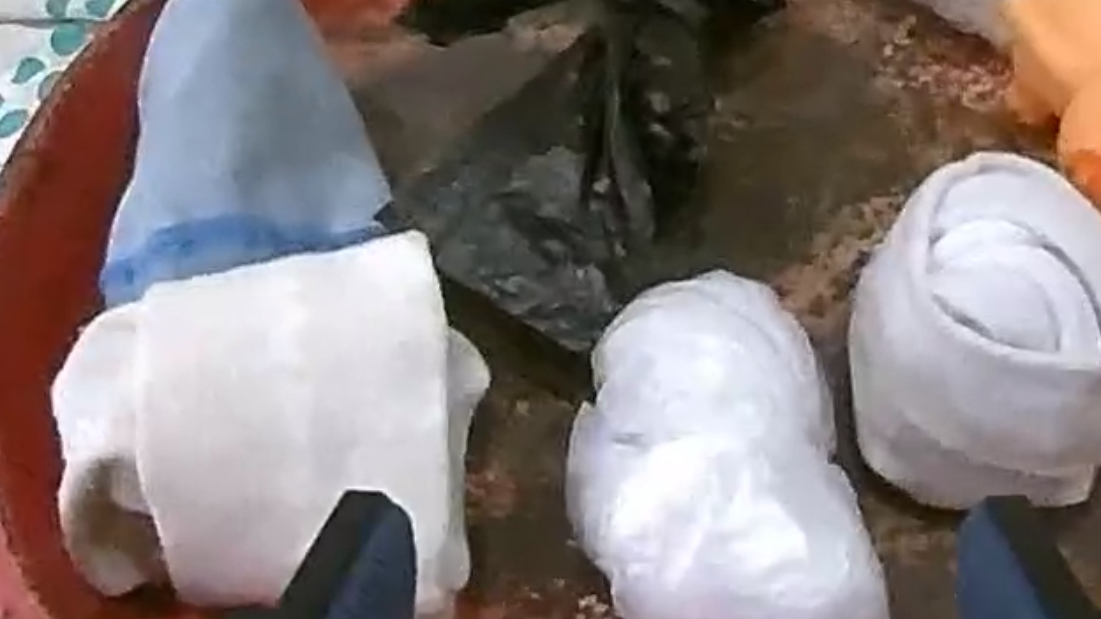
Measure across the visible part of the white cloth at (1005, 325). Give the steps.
Physical size ≈ 5.7 cm
Edge pixels: (929, 503), (1067, 182)
Size in pixels = √((1067 - 929)² + (503 - 182)²) = 349 px
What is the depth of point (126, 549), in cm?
15.8
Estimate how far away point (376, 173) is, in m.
0.237
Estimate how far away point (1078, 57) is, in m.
0.211
